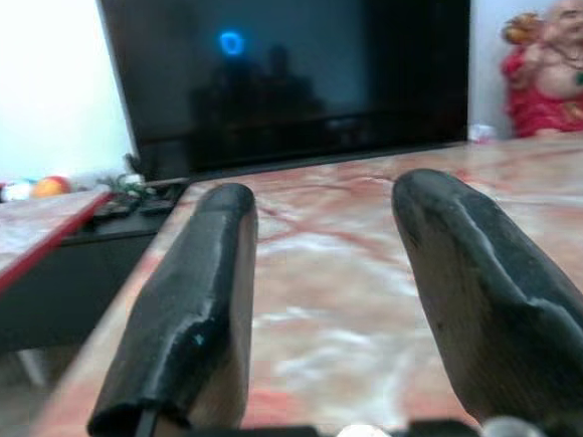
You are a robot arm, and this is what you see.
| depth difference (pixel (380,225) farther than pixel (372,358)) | 210 mm |
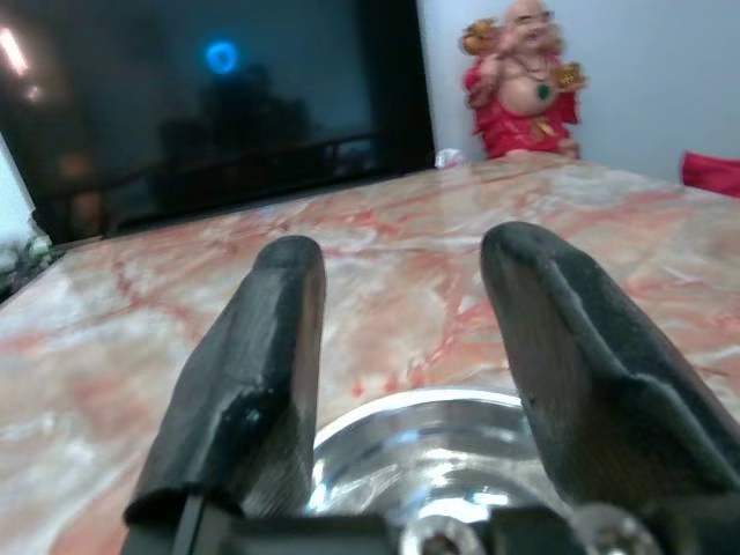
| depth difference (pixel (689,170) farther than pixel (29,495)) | 573 mm |
